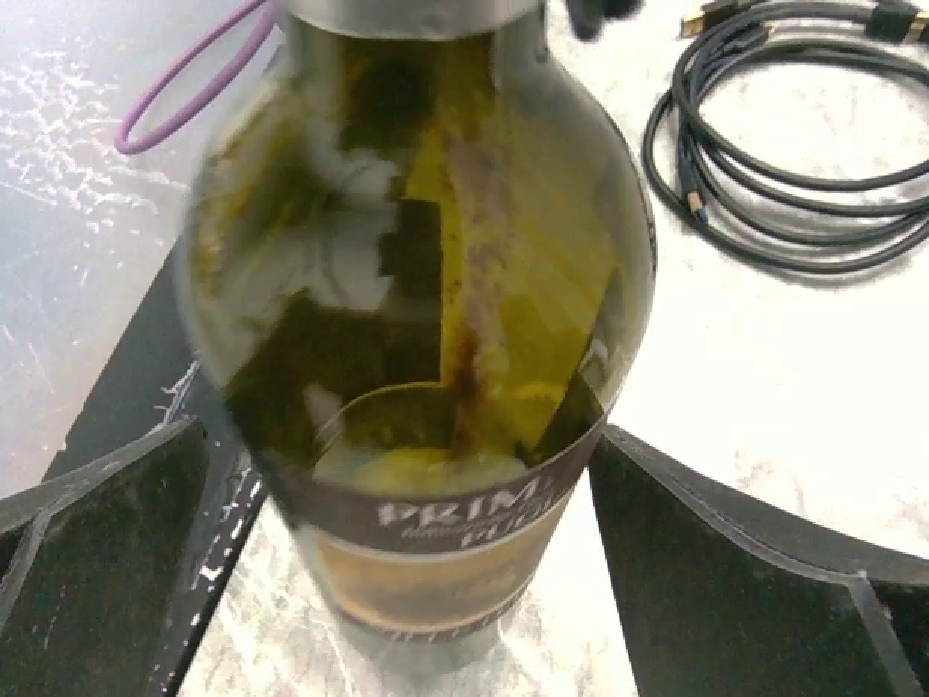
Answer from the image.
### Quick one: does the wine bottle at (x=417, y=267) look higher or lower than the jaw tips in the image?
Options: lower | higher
higher

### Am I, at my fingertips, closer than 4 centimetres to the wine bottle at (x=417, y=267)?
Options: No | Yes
No

